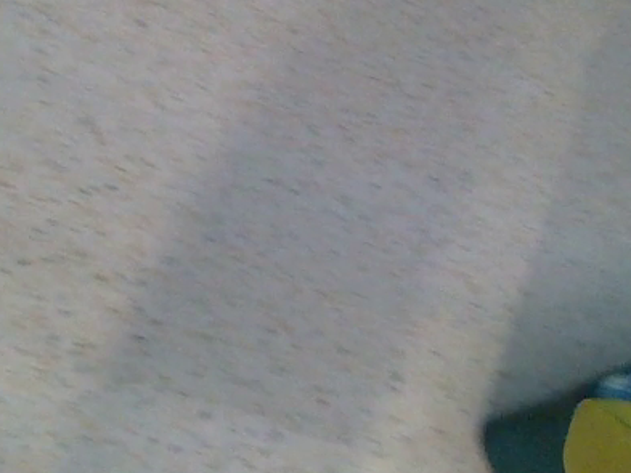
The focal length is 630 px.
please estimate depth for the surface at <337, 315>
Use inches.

~12.1 in

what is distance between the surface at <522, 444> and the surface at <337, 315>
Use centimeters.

~9.6 cm

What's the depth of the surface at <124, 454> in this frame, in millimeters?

~242 mm

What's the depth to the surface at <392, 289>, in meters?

~0.328 m

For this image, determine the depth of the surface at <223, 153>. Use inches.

~12.8 in

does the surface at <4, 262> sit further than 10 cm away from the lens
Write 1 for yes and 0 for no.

1

